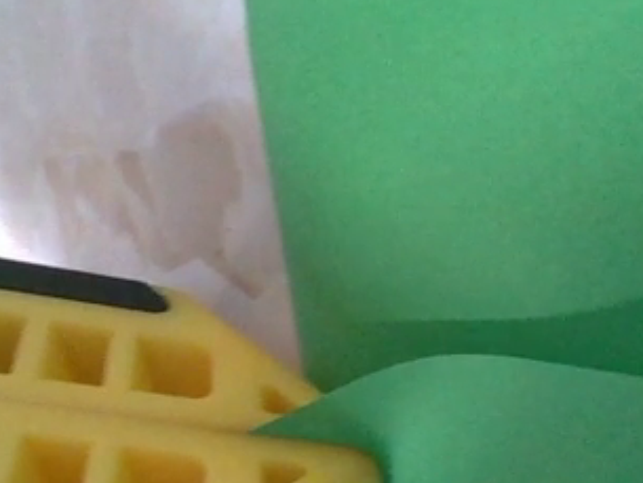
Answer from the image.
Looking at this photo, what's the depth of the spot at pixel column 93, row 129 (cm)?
The distance between the lens and the spot at pixel column 93, row 129 is 16.2cm.
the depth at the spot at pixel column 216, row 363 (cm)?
The camera sees the spot at pixel column 216, row 363 at a depth of 10.8cm.
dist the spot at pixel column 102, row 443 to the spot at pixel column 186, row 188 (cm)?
The segment joining the spot at pixel column 102, row 443 and the spot at pixel column 186, row 188 has a length of 5.6cm.
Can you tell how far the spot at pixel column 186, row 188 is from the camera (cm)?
The range from the camera to the spot at pixel column 186, row 188 is 13.9cm.
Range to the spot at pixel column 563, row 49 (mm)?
From where the picture was taken, the spot at pixel column 563, row 49 is about 81mm away.
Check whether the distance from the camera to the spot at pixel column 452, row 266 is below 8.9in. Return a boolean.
true
